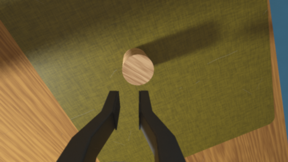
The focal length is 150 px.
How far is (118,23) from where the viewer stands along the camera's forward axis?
208mm

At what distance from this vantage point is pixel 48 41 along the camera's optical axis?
20.6cm

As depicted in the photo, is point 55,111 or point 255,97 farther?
point 255,97

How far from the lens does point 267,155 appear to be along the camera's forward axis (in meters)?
0.34

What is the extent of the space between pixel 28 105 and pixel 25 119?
27 millimetres

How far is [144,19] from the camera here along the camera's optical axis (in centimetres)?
21.0

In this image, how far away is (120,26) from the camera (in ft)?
0.69

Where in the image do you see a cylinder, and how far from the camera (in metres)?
(137, 67), 0.170 metres

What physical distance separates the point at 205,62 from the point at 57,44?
0.23 m

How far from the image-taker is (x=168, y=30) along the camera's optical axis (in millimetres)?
220

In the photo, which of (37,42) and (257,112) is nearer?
(37,42)

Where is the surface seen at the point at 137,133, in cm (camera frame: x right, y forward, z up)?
(-1.2, 27.5, -9.9)

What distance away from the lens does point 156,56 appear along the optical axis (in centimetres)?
23.0

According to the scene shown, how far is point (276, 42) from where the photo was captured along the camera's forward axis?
1.05 m

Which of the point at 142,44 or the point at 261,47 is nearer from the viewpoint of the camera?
the point at 142,44

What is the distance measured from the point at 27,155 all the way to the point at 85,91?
168 millimetres

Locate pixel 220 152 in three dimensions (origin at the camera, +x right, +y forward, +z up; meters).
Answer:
(0.167, 0.319, -0.158)
